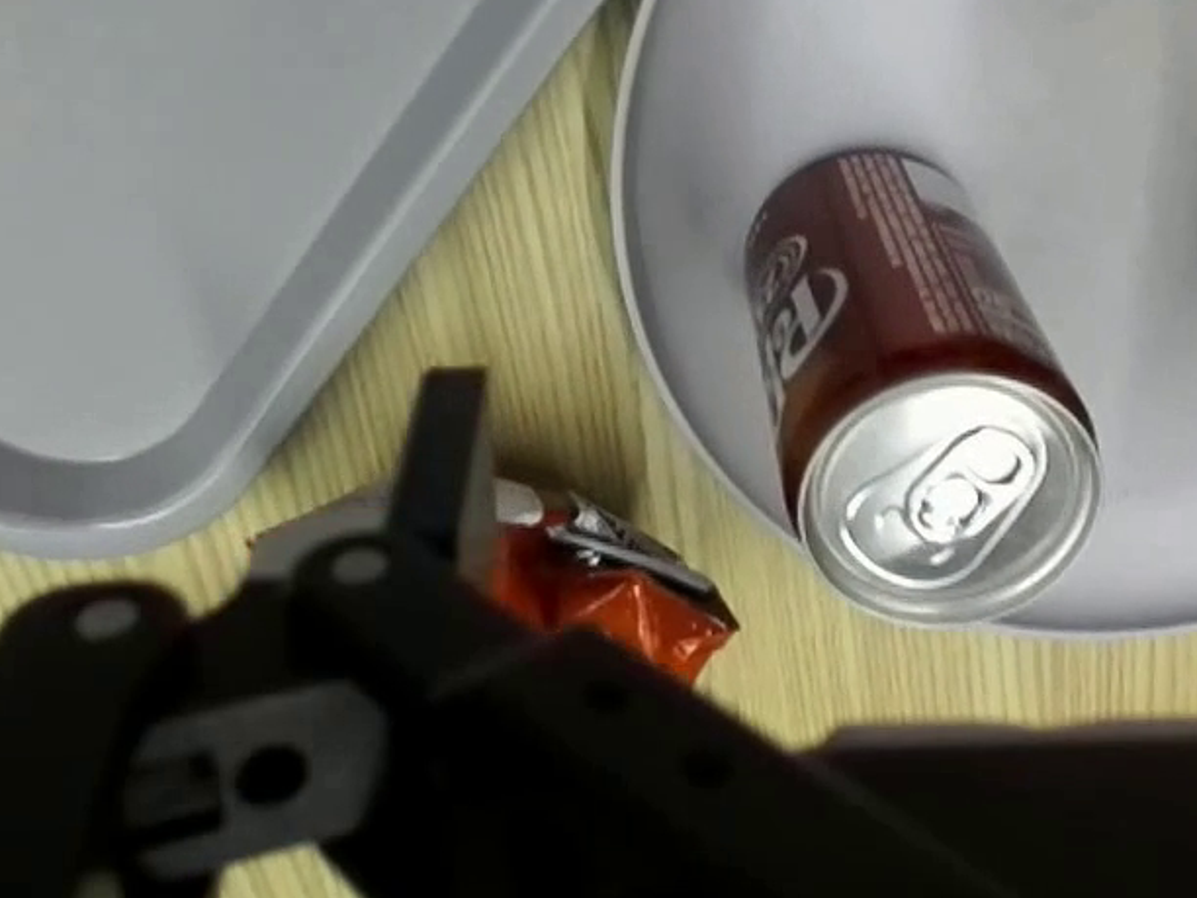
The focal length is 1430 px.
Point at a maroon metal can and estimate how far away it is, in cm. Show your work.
Pixel: (912, 362)
Endpoints: (776, 461), (1033, 318)
Size in pixels = sqrt((1033 - 776)^2 + (461 - 318)^2) = 294 px
Actual size: about 5.4 cm
Distance = focal length * actual size / size in pixels = 1430 * 5.4 / 294 = 26.3 cm
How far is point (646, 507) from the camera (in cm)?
38.1
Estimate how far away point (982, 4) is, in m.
0.321
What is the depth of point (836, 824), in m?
0.077
